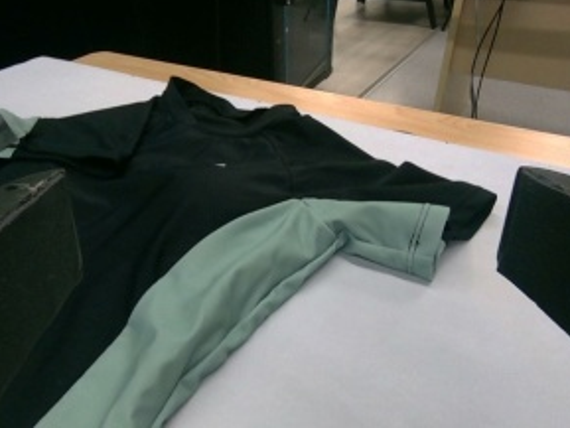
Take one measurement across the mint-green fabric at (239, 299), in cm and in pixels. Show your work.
True size ≈ 21.6 cm
Edges: (67, 392), (416, 204)
Size in the image = √((416 - 67)² + (392 - 204)²) = 396 px
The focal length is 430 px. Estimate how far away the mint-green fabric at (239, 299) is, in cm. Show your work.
Depth = focal length · true size / size in the image = 430 · 21.6 / 396 = 23.5 cm
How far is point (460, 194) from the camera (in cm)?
29.6
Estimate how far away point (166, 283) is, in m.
0.241
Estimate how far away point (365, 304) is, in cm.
24.7
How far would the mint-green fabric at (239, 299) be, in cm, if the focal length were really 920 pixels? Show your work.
Depth = focal length · true size / size in the image = 920 · 21.6 / 396 = 50.2 cm
